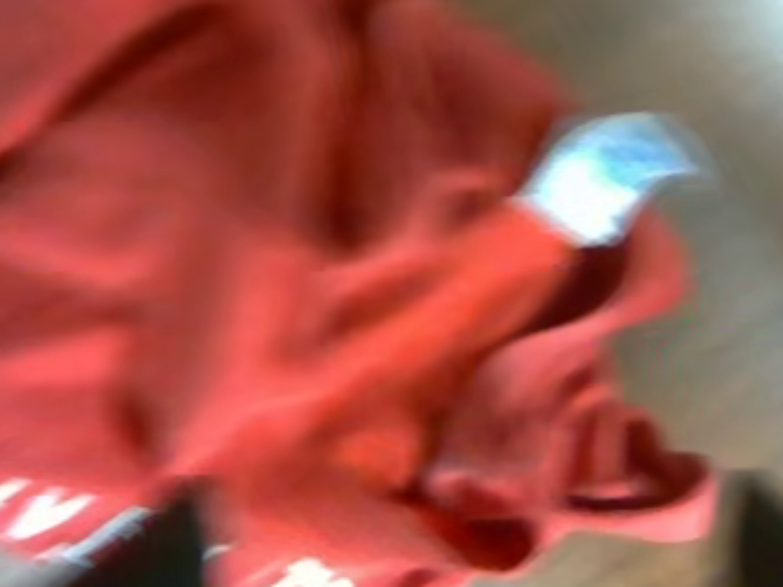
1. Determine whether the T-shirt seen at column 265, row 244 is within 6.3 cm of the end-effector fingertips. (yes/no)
no
